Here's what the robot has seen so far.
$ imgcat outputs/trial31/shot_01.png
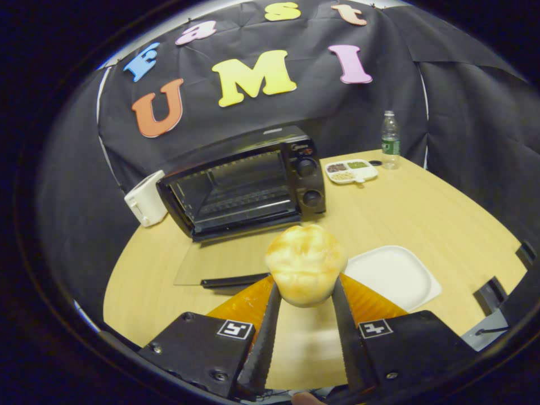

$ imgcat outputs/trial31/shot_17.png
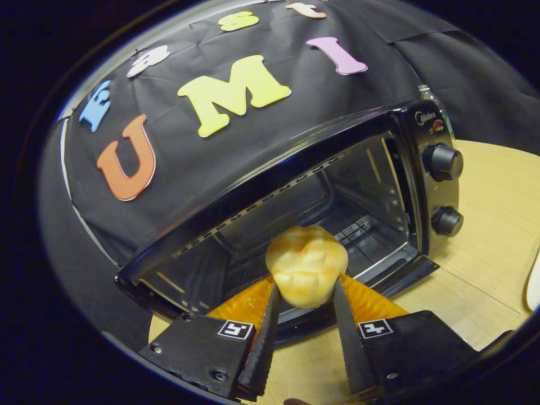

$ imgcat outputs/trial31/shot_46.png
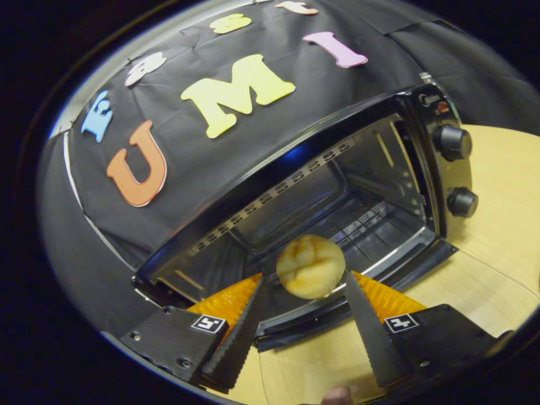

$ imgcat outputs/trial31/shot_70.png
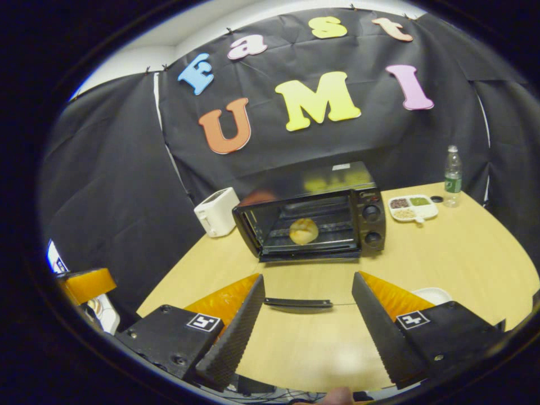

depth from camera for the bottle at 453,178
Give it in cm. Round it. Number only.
33
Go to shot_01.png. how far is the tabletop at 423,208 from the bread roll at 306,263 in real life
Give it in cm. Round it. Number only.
38
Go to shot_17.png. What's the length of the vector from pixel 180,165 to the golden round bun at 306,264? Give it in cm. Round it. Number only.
60
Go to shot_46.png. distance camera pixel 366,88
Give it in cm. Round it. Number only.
50
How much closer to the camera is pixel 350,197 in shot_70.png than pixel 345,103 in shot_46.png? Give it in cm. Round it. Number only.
20
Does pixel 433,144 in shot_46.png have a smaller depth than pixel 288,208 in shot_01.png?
Yes
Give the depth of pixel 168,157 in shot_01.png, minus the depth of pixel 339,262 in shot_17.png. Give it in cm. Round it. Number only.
65
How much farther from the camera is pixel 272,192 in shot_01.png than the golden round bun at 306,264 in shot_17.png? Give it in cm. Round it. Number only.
34
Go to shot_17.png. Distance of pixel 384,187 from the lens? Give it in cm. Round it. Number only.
16
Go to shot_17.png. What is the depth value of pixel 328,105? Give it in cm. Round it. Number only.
55
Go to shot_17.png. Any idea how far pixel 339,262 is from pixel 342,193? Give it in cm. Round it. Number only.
22
